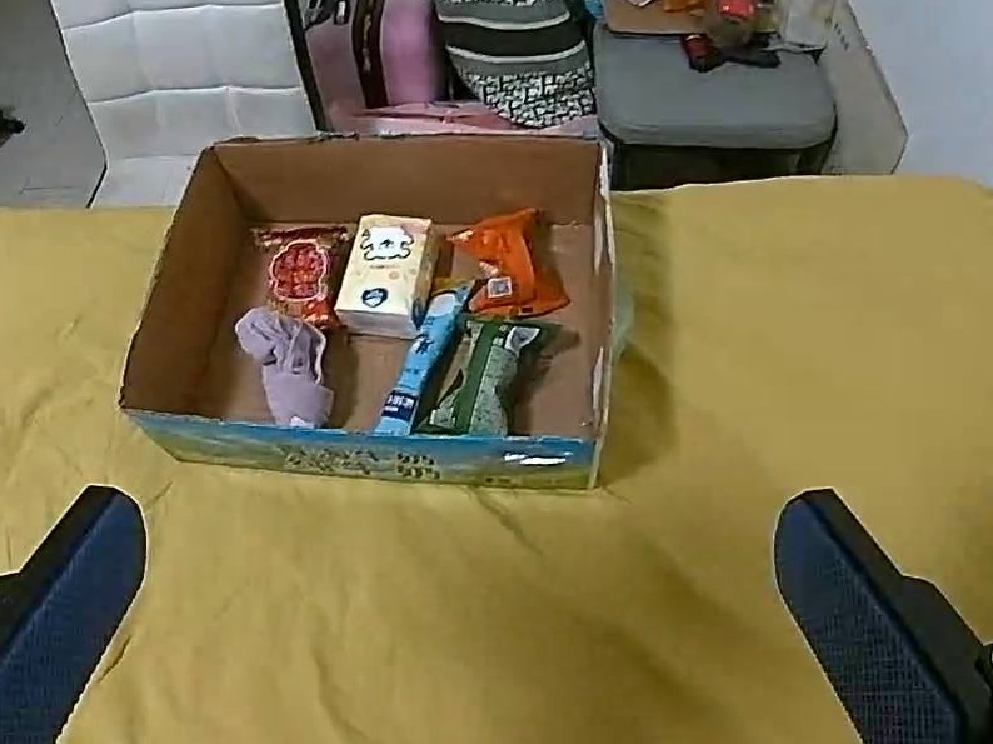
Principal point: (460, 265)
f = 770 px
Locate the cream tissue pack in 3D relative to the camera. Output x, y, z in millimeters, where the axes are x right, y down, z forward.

(-57, -2, 631)

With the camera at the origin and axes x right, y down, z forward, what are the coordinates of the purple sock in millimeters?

(-127, 68, 580)

